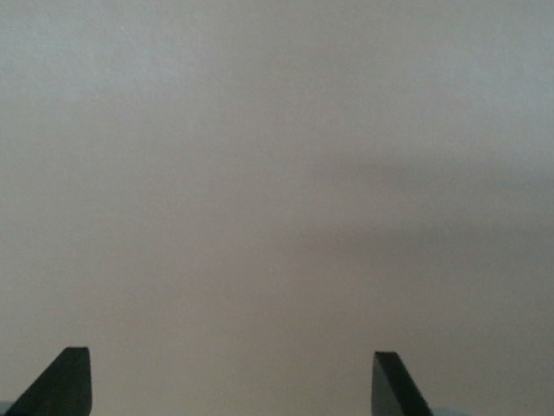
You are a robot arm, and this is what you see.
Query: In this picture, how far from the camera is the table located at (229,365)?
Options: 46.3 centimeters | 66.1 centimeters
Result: 66.1 centimeters
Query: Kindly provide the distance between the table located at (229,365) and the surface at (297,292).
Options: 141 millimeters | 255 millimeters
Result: 141 millimeters
